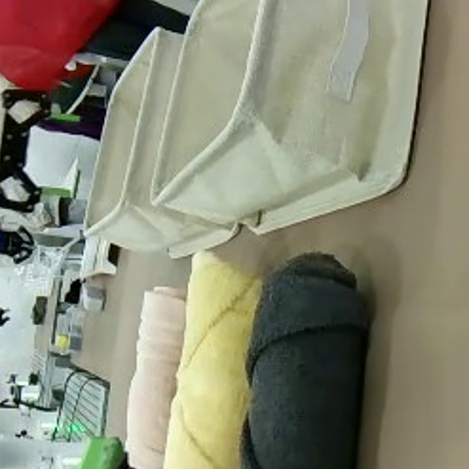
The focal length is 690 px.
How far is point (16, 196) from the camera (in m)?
0.78
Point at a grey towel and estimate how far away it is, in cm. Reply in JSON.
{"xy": [306, 401], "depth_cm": 44.8}
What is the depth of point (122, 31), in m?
3.46
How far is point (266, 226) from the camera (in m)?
0.68
